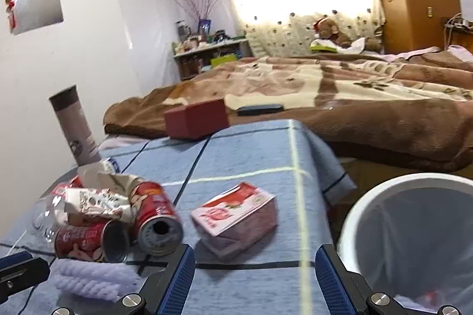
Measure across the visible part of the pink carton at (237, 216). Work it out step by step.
Real size: about 5.8 cm
Edge pixels: (223, 193), (253, 243)
Size in pixels = sqrt((253 - 223)^2 + (243 - 193)^2) = 58 px
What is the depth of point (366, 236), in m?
0.259
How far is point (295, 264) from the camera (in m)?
0.209
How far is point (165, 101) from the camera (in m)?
0.943
